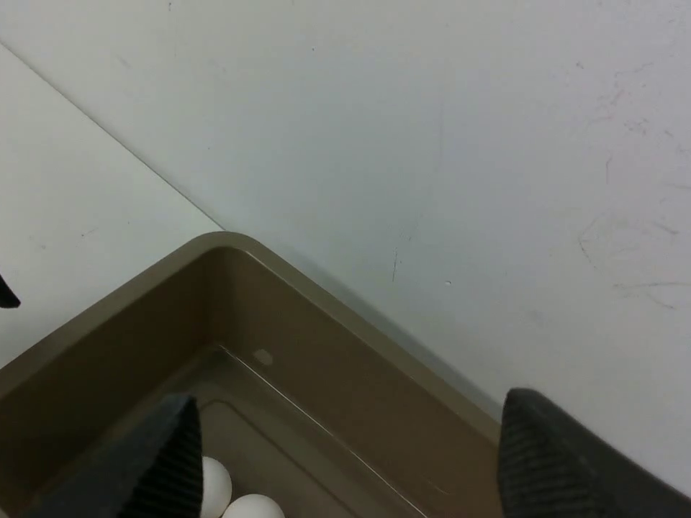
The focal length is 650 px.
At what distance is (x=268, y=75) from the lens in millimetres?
450

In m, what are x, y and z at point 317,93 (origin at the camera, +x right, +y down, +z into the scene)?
(-0.018, -0.109, 0.432)

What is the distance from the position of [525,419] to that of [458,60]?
293mm

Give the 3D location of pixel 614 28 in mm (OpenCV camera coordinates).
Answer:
(125, -107, 311)

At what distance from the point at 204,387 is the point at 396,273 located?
6.35 inches

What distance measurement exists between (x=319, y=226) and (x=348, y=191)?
0.157 feet

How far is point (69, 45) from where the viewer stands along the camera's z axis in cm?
58.8

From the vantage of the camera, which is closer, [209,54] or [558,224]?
[558,224]

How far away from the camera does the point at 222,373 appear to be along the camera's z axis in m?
0.479

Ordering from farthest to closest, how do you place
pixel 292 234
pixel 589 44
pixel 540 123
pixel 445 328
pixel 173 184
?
1. pixel 173 184
2. pixel 292 234
3. pixel 445 328
4. pixel 540 123
5. pixel 589 44

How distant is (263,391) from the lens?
478mm

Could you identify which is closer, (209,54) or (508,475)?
(508,475)

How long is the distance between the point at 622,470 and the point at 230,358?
42.1cm

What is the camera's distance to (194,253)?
432 millimetres

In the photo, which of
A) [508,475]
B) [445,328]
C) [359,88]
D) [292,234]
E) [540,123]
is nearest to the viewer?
[508,475]

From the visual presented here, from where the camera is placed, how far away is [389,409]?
1.402 feet

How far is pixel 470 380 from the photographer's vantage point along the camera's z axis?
473 mm

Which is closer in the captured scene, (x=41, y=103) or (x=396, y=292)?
(x=396, y=292)

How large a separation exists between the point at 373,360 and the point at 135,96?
0.321 m

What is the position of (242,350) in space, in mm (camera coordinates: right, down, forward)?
(-76, 68, 480)

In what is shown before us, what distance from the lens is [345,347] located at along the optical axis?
0.418 metres

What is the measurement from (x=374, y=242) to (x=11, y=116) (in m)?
0.390

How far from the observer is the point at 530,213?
15.02 inches
